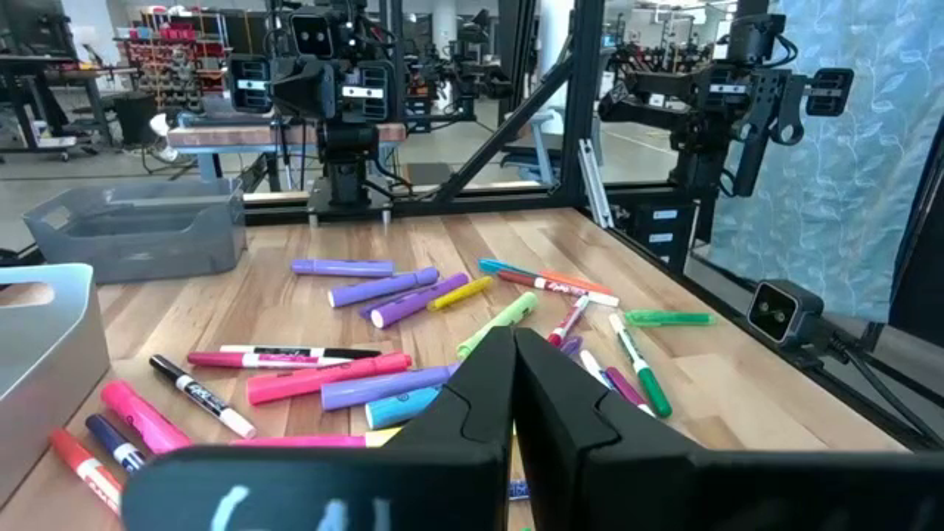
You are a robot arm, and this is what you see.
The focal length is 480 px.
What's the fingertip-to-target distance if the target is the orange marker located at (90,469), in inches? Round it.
12 inches
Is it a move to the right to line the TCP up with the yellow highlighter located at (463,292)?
nope
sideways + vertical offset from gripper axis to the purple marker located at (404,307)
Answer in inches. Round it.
3 inches left and 5 inches down
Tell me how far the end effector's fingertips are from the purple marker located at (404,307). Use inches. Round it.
14 inches
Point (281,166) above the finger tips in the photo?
yep
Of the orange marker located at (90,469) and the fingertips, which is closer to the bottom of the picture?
the orange marker located at (90,469)
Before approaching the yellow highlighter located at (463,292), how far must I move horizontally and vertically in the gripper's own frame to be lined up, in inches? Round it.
1 inch to the left and 5 inches down
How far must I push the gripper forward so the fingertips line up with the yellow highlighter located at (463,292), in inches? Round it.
14 inches
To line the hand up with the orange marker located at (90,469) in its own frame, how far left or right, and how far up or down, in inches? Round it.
9 inches left and 6 inches down
